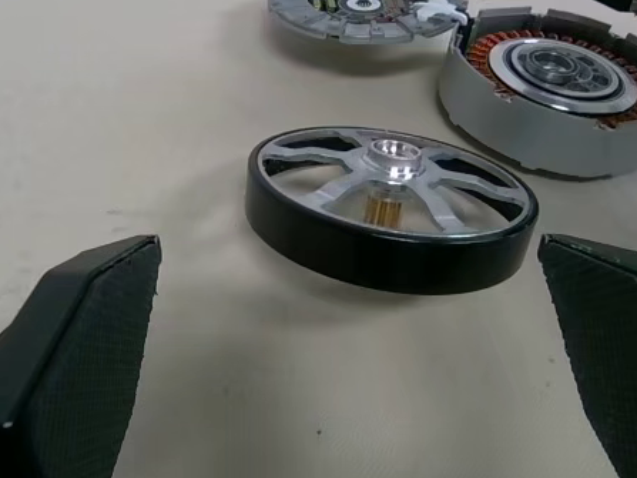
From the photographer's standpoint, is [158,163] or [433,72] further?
[433,72]

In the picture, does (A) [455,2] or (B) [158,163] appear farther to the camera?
(A) [455,2]

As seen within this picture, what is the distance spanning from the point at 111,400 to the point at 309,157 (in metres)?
0.103

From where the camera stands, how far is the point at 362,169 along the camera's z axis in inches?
6.19

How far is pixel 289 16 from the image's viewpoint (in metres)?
0.232

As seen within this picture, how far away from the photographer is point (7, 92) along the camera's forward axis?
0.215m

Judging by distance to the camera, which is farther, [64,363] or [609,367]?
[609,367]

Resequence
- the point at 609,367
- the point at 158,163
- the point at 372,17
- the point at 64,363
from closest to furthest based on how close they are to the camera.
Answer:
the point at 64,363 → the point at 609,367 → the point at 158,163 → the point at 372,17

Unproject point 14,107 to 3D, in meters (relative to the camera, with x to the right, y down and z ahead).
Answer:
(-0.117, -0.050, 0.208)

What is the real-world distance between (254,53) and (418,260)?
6.37 inches

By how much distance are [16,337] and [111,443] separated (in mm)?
23

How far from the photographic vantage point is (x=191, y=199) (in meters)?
0.181

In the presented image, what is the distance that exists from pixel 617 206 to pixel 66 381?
0.630ft

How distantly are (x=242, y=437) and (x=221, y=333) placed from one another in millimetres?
29

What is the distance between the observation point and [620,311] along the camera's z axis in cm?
8.1

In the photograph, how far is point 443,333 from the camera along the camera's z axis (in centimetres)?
15.4

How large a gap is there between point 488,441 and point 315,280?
61 millimetres

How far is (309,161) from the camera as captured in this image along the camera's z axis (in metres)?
0.172

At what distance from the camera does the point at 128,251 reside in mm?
90

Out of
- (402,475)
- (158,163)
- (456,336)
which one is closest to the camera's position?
(402,475)

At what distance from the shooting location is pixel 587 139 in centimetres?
19.0

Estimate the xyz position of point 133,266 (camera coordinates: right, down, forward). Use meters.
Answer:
(-0.030, 0.004, 0.090)

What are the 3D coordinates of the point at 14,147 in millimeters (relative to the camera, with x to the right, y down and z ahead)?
(-107, -32, 193)
